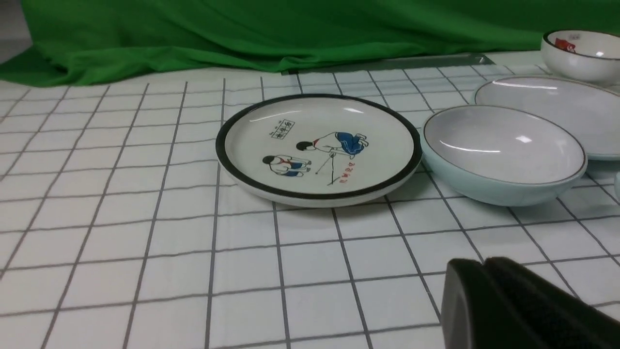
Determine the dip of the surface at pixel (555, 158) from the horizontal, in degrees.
69
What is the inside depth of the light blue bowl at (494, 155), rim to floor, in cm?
3.9
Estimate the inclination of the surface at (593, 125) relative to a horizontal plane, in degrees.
8
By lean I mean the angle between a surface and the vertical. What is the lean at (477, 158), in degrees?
89
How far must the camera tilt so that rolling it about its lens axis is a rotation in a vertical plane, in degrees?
36
